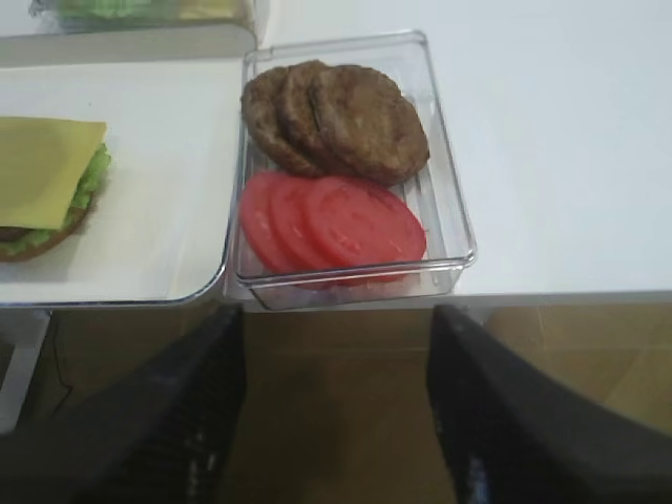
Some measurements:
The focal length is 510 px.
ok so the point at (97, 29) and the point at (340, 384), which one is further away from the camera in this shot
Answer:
the point at (340, 384)
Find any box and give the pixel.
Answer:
(336, 159)
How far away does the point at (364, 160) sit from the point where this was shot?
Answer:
12.5 inches
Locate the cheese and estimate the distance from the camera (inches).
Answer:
(46, 159), 13.4 inches
